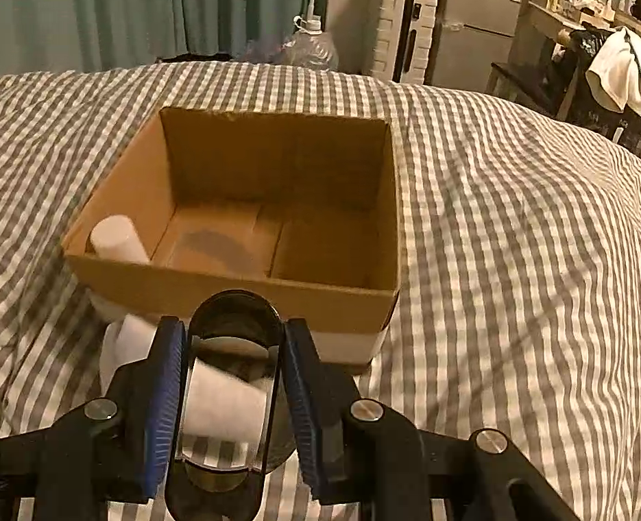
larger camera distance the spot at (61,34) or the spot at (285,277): The spot at (61,34)
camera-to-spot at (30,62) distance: 91cm
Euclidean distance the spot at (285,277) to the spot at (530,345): 22cm
